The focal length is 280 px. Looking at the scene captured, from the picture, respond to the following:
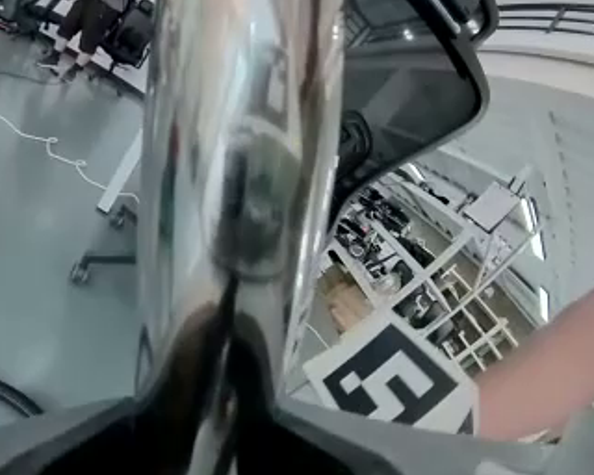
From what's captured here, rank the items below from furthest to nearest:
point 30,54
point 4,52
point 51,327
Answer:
point 30,54, point 4,52, point 51,327

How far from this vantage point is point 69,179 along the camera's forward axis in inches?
36.96

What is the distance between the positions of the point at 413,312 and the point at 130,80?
4.183 meters

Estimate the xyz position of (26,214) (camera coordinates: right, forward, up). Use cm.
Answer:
(-86.6, 63.3, 9.9)

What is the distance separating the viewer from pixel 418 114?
633 mm

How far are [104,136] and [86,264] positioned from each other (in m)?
1.354

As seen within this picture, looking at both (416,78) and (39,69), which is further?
(39,69)

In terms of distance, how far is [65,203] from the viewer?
823 mm

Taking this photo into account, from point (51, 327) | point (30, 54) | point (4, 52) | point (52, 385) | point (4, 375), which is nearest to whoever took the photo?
point (4, 375)

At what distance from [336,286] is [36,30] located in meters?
4.598

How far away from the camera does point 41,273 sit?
0.554m

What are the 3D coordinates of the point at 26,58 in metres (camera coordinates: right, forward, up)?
(-2.251, 1.529, 1.787)

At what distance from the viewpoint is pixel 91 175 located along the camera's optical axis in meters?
1.090

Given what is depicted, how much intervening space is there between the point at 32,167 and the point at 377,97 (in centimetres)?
124.3

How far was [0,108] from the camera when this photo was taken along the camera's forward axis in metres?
0.845

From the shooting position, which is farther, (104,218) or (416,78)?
(104,218)

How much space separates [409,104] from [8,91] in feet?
6.673

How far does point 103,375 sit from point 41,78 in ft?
7.918

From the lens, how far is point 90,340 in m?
0.556

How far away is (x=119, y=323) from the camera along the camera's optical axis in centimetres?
67.4

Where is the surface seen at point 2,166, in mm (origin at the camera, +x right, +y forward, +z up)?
(-1072, 658, 316)

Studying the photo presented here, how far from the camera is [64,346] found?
48.4cm

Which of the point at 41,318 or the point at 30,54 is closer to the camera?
the point at 41,318
